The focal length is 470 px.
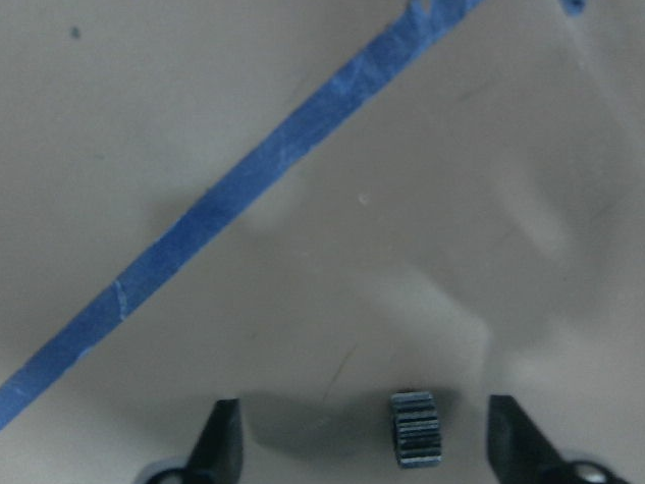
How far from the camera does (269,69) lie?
113 millimetres

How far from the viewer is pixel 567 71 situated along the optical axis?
0.383ft

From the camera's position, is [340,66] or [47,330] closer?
[340,66]

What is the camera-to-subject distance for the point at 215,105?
115 mm

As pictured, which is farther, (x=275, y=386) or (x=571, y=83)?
(x=275, y=386)

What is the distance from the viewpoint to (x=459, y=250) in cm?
13.4

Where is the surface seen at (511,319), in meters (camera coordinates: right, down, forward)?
(0.058, 0.024, 0.144)

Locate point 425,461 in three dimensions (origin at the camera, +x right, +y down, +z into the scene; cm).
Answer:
(3.2, 6.7, 14.5)

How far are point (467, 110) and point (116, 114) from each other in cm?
8.6

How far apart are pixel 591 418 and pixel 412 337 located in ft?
0.25

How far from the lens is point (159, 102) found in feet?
0.38

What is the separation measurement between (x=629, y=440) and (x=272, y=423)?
0.13 metres

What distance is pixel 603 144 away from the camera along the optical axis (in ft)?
0.41

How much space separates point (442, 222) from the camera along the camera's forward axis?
0.13 metres

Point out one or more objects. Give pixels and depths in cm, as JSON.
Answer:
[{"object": "bearing gear", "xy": [415, 429], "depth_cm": 14.6}]

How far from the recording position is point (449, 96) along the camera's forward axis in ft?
0.39

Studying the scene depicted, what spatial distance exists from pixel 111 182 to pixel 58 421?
3.29 inches
